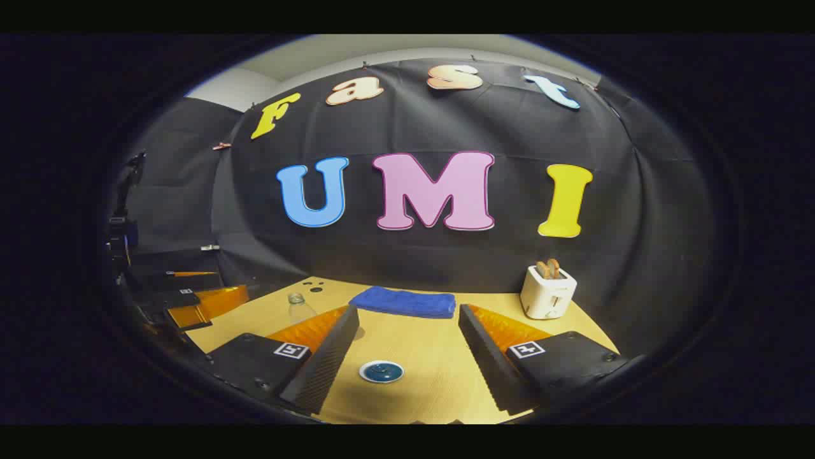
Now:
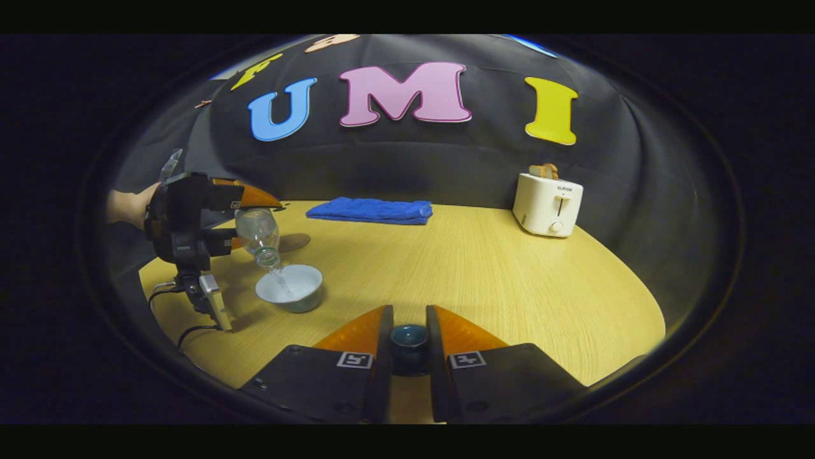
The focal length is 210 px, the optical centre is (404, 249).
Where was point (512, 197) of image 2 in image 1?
[521, 285]
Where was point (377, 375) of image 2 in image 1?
on the gripper
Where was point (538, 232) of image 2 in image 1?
[537, 317]
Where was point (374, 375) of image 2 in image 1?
on the gripper
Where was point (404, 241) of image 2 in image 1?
[438, 340]
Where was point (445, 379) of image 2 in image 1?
on the gripper
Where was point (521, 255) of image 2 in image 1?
hidden
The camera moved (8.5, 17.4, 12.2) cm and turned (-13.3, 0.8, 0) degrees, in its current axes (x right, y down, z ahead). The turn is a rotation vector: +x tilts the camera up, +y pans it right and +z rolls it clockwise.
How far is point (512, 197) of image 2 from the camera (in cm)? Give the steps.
Same point in image 1: (521, 285)
Lens distortion: too large to triangulate
Estimated depth ≈ 59.0 cm
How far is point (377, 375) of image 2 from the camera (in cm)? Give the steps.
Same point in image 1: it moves with the camera, so can't triangulate
Estimated depth ≈ 6.6 cm
